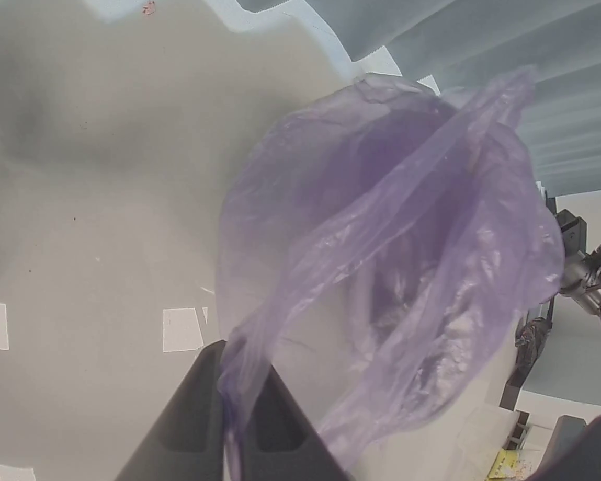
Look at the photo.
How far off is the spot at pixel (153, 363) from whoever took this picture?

about 11 in

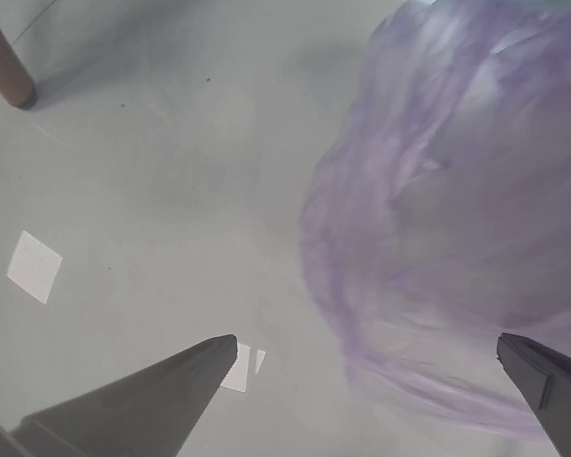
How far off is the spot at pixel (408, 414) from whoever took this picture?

about 11 in

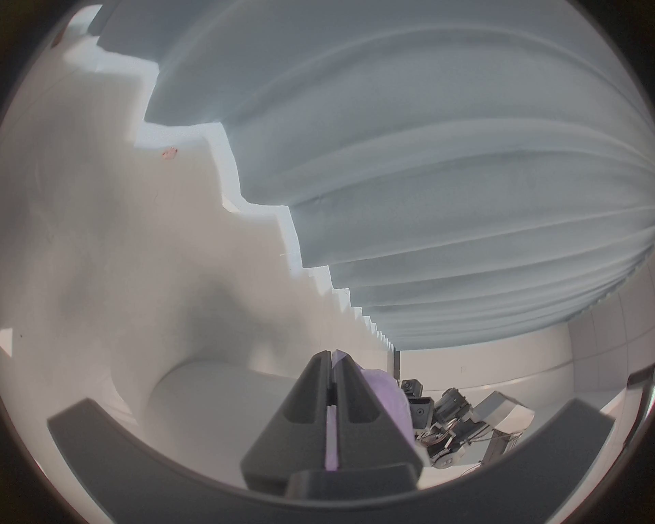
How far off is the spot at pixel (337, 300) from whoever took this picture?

about 26 in

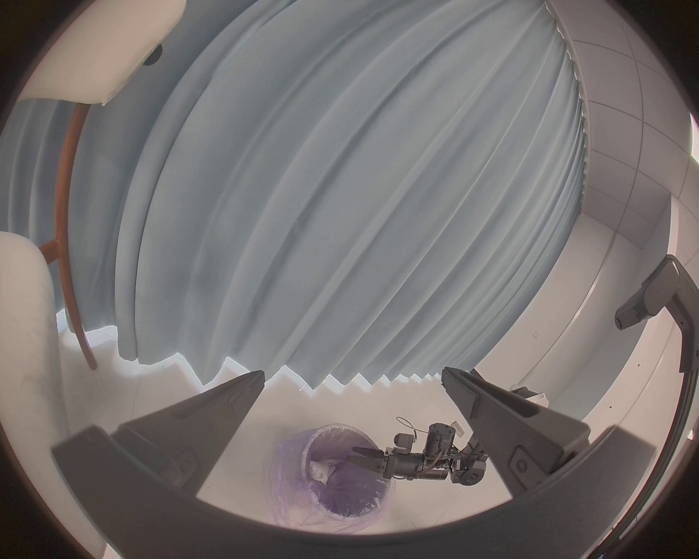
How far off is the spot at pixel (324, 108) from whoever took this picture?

about 11 in

